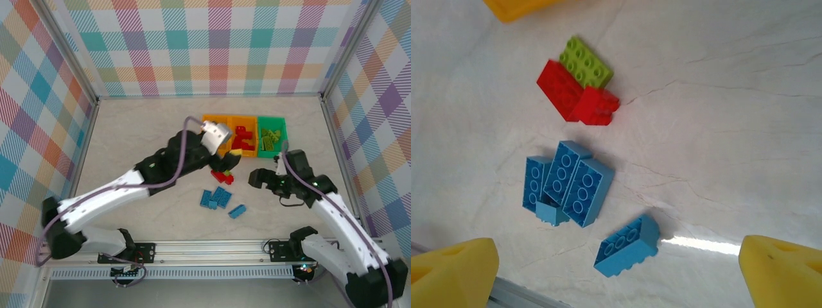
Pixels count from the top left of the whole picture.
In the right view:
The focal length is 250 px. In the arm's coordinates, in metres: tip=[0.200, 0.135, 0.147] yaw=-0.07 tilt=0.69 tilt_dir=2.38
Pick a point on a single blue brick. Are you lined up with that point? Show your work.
Single blue brick: pixel (627, 245)
Spot straight below the gripper: (705, 191)
Offset right in the image: about -0.056 m
Offset up in the image: about -0.047 m
Image right, in the arm's axes = (cos(yaw), sin(yaw)) = (cos(-0.07), sin(-0.07)) = (0.998, -0.070)
Image up, in the arm's axes = (-sin(yaw), cos(yaw)) = (0.070, 0.998)
Move = offset right * image right + offset up * image up = -0.056 * (0.998, -0.070) + (-0.047) * (0.070, 0.998) = (-0.059, -0.043) m
Goal = tip + move = (0.200, 0.135) + (-0.059, -0.043) = (0.141, 0.092) m
Distance to move = sqrt((-0.059)^2 + (-0.043)^2) = 0.073 m
Lined up (within 0.02 m)? 0.073 >= 0.02, so no
